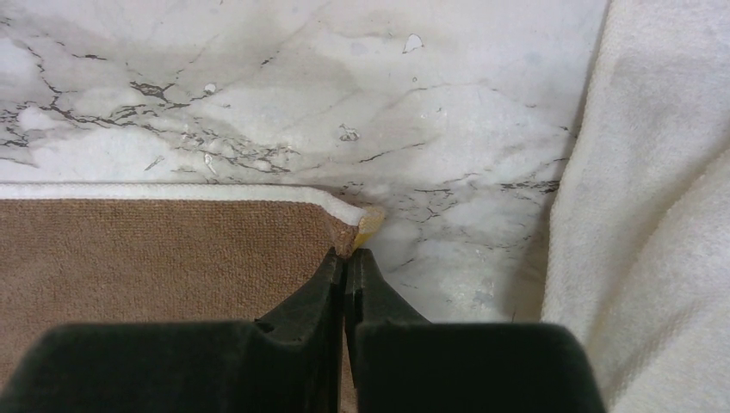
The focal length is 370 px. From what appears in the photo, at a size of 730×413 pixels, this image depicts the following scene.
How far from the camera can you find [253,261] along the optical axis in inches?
6.10

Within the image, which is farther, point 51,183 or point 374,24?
point 51,183

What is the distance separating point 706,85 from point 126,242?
22.8 cm

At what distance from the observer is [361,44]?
0.452 ft

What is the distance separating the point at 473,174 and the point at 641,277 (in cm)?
6.4

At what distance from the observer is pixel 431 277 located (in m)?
0.152

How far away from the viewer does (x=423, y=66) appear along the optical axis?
13.8 cm

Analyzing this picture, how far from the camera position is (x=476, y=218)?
14.6cm

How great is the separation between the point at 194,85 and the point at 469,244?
0.411 ft

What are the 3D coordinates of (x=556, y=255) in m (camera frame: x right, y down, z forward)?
(0.066, 0.016, 0.130)

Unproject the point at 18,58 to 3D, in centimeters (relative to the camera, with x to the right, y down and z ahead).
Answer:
(-14.0, -6.1, 14.8)

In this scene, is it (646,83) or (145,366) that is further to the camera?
(646,83)

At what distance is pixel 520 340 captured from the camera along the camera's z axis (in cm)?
3.3

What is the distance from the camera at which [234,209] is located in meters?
0.152

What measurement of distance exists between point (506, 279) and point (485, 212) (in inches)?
1.14

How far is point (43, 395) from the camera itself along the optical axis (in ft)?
0.098

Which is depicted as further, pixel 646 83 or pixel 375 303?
pixel 646 83
